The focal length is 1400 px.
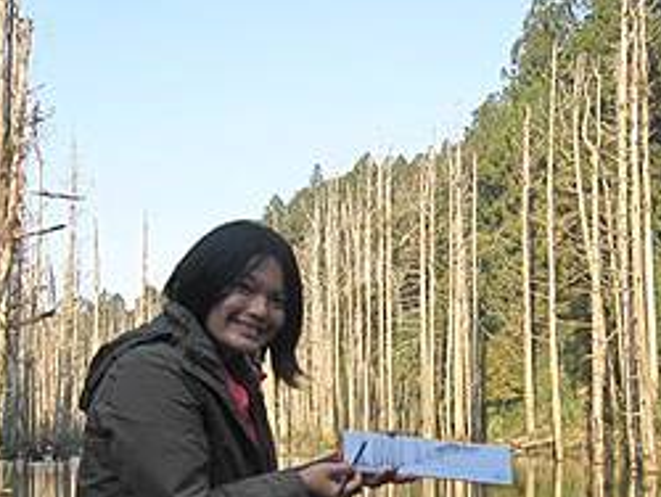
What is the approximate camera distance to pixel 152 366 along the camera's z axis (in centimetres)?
269

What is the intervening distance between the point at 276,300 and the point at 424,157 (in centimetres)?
5954

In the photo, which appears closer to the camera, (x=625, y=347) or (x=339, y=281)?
(x=625, y=347)

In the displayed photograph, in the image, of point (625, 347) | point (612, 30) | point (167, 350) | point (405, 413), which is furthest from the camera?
point (405, 413)

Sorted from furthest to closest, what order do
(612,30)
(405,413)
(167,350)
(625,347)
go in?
(405,413)
(612,30)
(625,347)
(167,350)

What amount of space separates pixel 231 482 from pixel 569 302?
50.0 m

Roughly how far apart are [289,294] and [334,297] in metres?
66.2

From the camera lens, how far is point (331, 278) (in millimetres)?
68122

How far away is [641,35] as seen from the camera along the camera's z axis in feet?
117

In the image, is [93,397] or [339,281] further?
[339,281]

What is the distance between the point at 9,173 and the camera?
2436 centimetres

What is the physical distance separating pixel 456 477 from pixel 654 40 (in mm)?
43985

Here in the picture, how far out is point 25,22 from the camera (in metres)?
27.0

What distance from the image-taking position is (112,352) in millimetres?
2786

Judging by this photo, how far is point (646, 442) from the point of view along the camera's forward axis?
30630 millimetres

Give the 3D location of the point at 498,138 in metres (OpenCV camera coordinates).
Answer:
(6.85, -4.45, 57.32)

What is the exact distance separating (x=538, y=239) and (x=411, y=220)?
2055 cm

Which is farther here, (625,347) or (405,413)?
(405,413)

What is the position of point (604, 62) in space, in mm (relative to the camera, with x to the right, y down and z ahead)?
(8461, -5745, 43429)

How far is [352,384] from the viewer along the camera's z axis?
6665cm

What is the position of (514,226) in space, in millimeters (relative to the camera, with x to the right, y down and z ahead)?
(7087, -864, 53944)

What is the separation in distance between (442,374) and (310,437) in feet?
23.6

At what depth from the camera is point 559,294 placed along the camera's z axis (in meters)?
51.4
